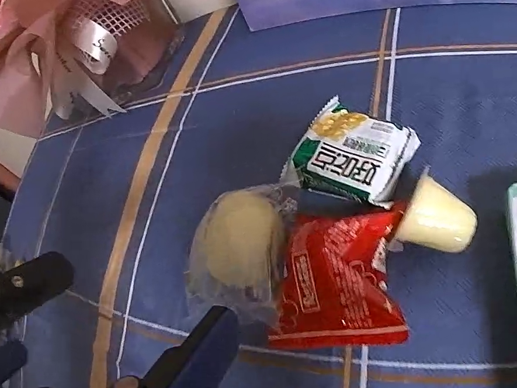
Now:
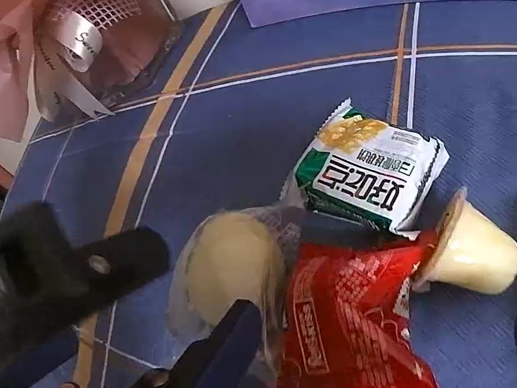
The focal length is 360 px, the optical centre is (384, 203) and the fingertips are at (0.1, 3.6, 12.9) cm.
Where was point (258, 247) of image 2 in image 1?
[264, 217]
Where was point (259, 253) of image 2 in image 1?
[264, 222]
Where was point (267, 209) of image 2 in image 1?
[270, 187]
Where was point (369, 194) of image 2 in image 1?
[352, 173]
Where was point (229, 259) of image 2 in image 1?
[240, 227]
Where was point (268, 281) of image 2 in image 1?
[272, 244]
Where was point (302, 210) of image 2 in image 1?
[299, 187]
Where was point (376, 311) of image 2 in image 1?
[357, 263]
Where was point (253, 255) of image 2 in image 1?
[260, 223]
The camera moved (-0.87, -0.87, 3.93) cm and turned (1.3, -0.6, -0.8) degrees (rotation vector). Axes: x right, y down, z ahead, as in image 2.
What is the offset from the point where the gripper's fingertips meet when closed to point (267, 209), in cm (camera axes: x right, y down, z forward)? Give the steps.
In image 1: (270, 187)
Lens distortion: too large to triangulate
Depth ~ 16.3 cm
Right of the camera ~ -5.5 cm
Down from the camera ~ 0.3 cm
Offset = (right, down, depth) - fingertips = (-5.5, 0.3, 16.3) - (0.1, 3.6, 12.9) = (-5.6, -3.3, 3.4) cm
Between the fingers? no
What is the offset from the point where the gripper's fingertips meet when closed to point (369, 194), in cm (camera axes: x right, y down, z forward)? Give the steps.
In image 1: (352, 173)
Lens distortion: small
Corrected for the turn = (352, 173) rotated by (-1.3, 0.6, 0.8) degrees = (356, 181)
Disparity in x = 356 - 369 = -13 px
Pixels from centre = 356 - 384 = -28 px
Depth = (focal length * move right - pixels from centre * move ahead) / disparity = (360 * (-0.87) - (-28) * 3.93) / (-13) = (-313.2 - (-110.04)) / (-13) = -203.16 / (-13) = 15.6 cm
Right of the camera = (x - centre x) * depth / focal length = (369 - 384) * 15.6 / 360 = -0.7 cm
Down from the camera = (y - centre y) * depth / focal length = (194 - 203) * 15.6 / 360 = -0.4 cm
Offset = (right, down, depth) - fingertips = (-0.7, -0.4, 15.6) - (0.1, 3.6, 12.9) = (-0.8, -4.0, 2.7) cm
Between the fingers? no
